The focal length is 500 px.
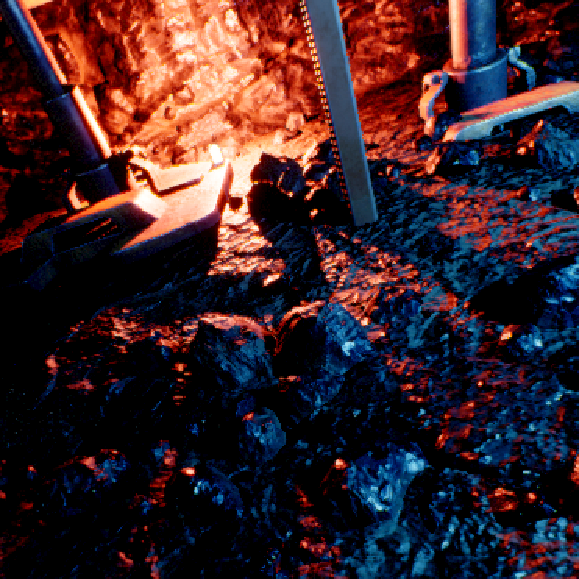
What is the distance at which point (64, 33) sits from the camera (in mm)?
5094

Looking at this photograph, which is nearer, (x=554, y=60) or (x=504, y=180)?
(x=504, y=180)

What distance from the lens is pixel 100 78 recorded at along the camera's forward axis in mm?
5343

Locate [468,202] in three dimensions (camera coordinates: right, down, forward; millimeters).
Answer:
(775, -357, 2281)

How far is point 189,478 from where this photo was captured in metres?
1.24

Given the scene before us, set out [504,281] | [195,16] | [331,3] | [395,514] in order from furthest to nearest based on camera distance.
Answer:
[195,16], [331,3], [504,281], [395,514]

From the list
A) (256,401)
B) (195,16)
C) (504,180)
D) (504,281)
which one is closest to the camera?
(256,401)

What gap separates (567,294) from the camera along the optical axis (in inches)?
55.4

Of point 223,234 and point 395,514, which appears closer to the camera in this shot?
point 395,514

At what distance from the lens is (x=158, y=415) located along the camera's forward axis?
1671 millimetres

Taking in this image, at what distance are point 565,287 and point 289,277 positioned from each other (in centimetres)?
109

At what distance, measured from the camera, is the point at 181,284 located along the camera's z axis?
7.83ft

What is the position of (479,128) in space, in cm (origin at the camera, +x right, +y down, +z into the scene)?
(103, -85, 293)

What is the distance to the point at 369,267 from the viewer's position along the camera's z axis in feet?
6.70

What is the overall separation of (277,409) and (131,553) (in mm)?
582

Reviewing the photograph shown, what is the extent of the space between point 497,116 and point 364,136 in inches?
41.8

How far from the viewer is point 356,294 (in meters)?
1.92

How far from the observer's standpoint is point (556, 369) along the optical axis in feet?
4.31

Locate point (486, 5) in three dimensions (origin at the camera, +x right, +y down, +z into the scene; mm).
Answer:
(1131, -1608, 3213)

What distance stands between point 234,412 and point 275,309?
60 centimetres

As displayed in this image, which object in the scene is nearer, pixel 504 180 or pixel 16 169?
pixel 504 180

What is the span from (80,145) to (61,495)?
272 centimetres

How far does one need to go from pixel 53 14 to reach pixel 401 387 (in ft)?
17.0
